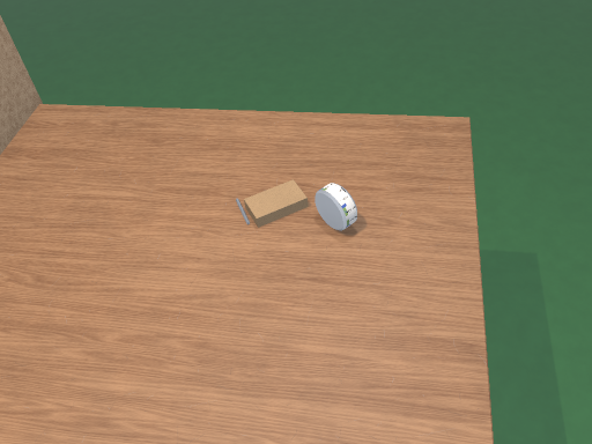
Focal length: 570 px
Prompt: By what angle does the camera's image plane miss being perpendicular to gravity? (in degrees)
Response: 43 deg

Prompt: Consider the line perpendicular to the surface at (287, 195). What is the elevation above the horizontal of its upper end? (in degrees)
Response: 90 deg

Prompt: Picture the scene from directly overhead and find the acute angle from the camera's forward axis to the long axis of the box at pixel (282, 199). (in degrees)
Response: 68 deg

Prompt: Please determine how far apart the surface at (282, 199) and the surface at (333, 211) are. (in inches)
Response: 4.7 in

